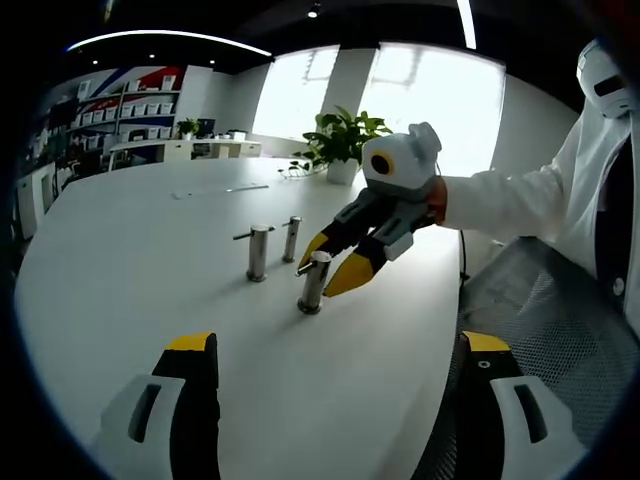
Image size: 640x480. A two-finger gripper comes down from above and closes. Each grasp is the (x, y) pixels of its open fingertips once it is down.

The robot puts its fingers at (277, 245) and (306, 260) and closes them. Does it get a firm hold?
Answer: No

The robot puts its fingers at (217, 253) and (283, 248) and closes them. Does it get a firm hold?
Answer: Yes

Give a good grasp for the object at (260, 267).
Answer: [[241, 246], [270, 260]]

